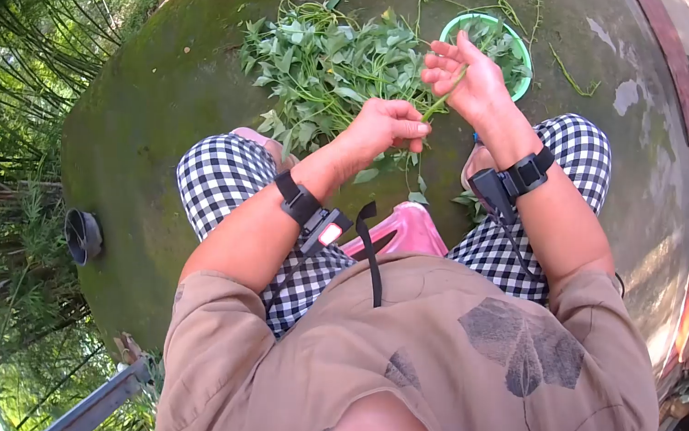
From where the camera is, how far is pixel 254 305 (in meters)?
0.301

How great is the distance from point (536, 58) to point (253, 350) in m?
1.067

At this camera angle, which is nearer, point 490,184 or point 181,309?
point 181,309

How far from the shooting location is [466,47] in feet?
0.946

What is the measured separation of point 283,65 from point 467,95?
0.520 metres

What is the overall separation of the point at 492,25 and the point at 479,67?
0.591 meters

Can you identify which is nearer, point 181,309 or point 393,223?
point 181,309

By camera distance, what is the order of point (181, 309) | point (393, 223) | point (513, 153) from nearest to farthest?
point (181, 309)
point (513, 153)
point (393, 223)

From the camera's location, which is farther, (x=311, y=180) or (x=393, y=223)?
(x=393, y=223)

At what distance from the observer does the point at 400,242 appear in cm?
57.1

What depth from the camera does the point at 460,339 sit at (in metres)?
0.197

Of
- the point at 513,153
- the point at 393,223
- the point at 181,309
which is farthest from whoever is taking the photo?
the point at 393,223

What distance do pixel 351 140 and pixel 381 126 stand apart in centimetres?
4.0

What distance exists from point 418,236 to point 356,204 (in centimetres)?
29.6

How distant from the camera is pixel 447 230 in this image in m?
0.864

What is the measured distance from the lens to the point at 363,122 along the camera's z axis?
0.329 meters

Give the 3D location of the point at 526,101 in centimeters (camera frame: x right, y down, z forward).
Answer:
(57.3, -35.1, 70.4)

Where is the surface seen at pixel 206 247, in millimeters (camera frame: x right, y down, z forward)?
(-161, 39, 302)

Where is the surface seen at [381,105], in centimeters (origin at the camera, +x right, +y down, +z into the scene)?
(4.6, -13.7, 33.3)

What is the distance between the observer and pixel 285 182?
322 mm

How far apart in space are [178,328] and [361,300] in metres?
0.200

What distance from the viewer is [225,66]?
2.695ft

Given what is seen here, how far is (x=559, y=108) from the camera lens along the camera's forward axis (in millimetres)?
682
